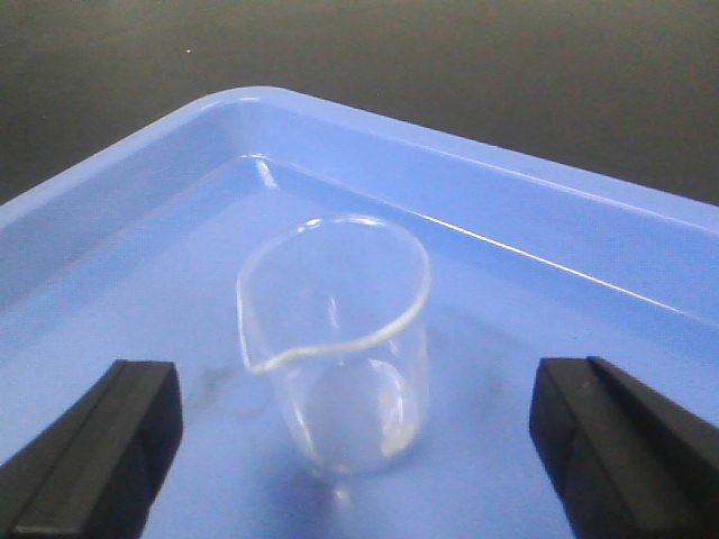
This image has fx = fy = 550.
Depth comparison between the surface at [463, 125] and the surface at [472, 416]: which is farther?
surface at [463, 125]
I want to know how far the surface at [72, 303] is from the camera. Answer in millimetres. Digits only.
227
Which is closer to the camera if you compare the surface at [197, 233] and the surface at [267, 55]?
surface at [197, 233]
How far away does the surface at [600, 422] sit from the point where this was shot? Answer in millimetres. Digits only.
87
